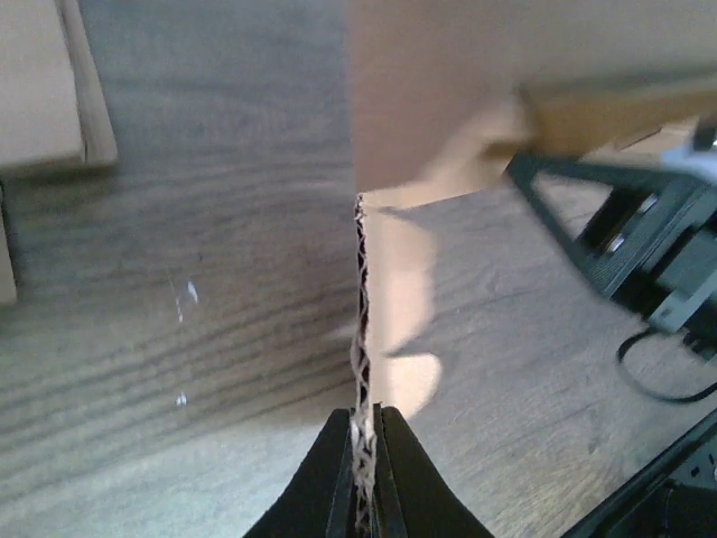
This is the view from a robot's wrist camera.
Checking: how far is point (x=694, y=399) from my camera right now?

Measured from the camera, point (x=694, y=399) is 48.5 cm away.

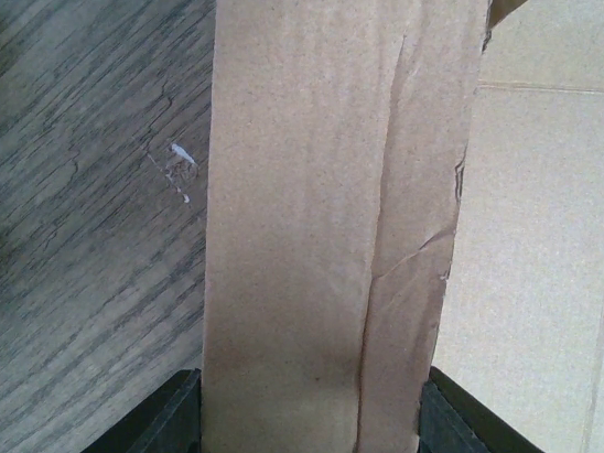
Checking: how far is point (x=51, y=153) from my camera right now?

Measured from the camera, point (x=51, y=153) is 16.8 cm away.

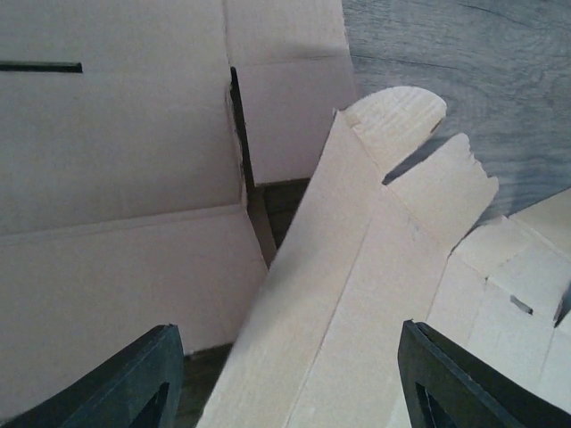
Checking: how far is point (x=428, y=55) from my camera right now?

Measured from the camera, point (x=428, y=55) is 22.5 cm away.

